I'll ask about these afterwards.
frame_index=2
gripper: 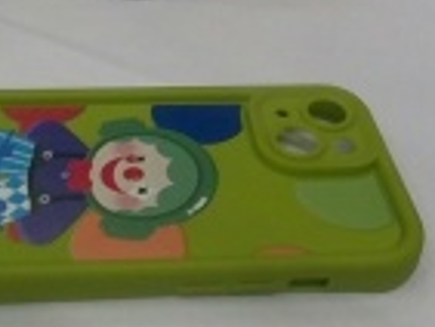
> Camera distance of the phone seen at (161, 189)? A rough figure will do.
19 centimeters
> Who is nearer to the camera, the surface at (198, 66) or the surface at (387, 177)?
the surface at (387, 177)
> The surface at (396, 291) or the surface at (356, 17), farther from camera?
the surface at (356, 17)
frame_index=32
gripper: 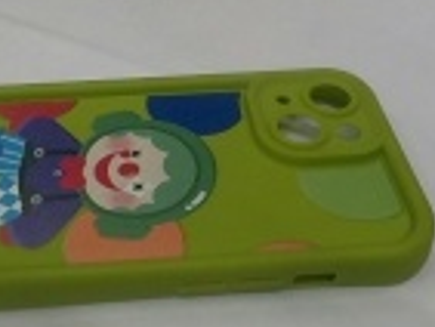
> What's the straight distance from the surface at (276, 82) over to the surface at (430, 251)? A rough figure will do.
7 centimeters
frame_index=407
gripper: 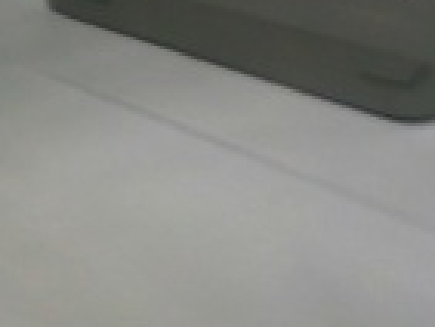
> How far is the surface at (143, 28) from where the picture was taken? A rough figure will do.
32 centimeters
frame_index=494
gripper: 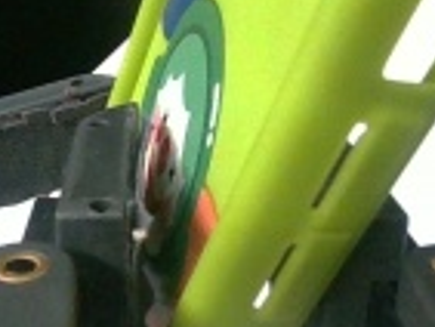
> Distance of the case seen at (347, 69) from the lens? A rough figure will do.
4 centimeters
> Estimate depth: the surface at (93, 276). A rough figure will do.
8 centimeters
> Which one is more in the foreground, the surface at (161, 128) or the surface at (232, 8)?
the surface at (232, 8)
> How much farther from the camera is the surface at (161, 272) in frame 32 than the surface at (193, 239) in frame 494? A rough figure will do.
9 centimeters
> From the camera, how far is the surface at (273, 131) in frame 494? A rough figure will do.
5 centimeters
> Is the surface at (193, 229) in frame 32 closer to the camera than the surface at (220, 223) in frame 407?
yes
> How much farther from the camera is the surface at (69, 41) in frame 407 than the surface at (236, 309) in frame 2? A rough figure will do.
16 centimeters
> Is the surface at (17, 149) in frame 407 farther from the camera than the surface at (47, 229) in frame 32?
yes
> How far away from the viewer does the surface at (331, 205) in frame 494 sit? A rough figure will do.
5 centimeters
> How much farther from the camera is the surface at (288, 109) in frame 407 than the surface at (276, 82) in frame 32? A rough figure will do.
7 centimeters
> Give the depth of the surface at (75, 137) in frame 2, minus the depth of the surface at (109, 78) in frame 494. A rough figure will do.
6 centimeters
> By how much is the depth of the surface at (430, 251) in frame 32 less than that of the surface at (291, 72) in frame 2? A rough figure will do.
6 centimeters
